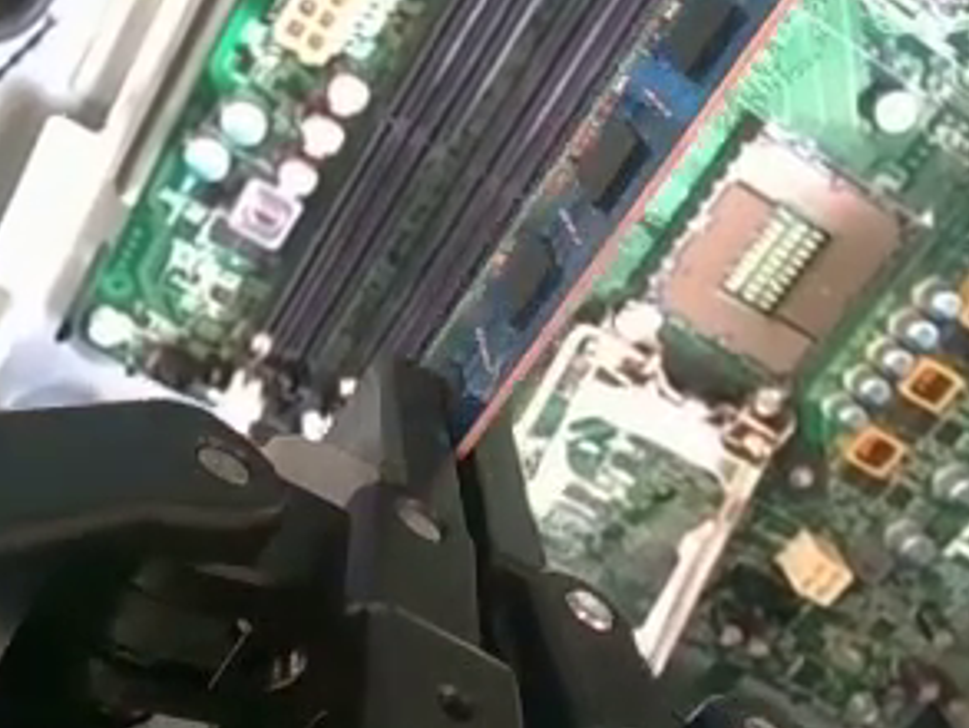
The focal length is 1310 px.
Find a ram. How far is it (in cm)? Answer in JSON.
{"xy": [712, 8], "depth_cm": 14.0}
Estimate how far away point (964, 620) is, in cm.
31.3
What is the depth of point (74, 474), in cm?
9.8
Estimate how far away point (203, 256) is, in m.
0.263
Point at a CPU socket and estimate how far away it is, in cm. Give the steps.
Pixel: (762, 256)
Opposite edges: (721, 348), (835, 177)
Size in pixels = sqrt((835 - 721)^2 + (348 - 177)^2) = 206 px
Actual size ≈ 4.0 cm
Distance = focal length * actual size / size in pixels = 1310 * 4.0 / 206 = 25.4 cm
